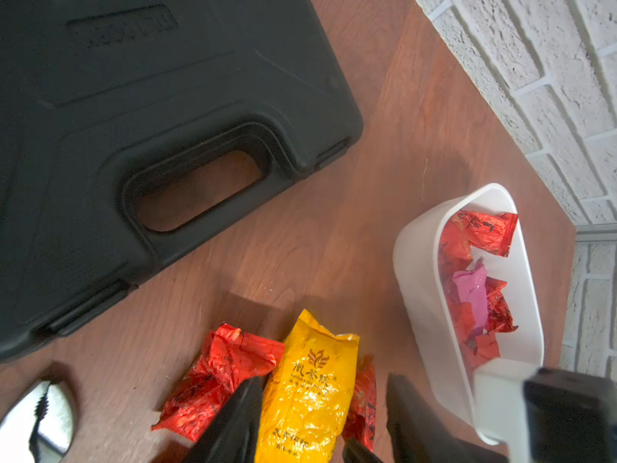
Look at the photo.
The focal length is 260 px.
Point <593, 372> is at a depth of 47.6 cm.
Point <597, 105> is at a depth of 35.5 cm.
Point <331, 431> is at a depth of 18.6 cm.
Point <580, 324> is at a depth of 51.8 cm.
